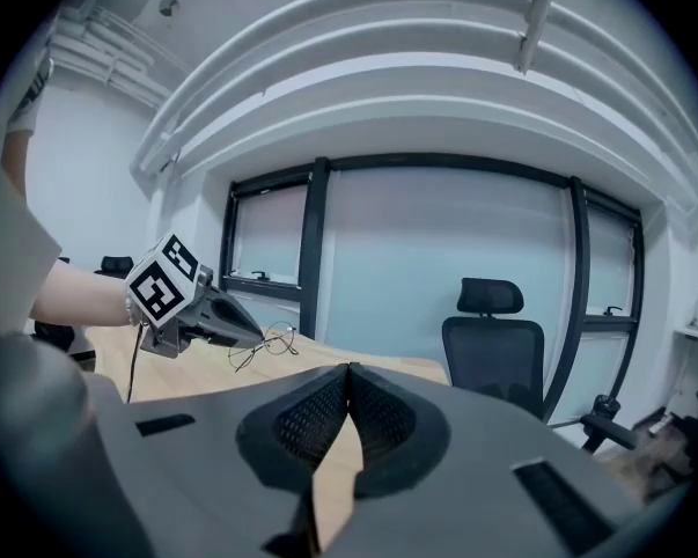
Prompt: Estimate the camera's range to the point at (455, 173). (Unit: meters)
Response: 0.805 m

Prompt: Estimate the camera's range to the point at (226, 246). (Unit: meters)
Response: 1.284 m

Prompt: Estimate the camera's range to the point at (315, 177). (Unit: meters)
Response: 0.988 m

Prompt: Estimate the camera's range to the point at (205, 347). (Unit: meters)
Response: 0.508 m

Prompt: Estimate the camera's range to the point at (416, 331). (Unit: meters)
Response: 0.915 m

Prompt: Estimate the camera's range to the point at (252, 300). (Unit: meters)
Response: 1.262 m

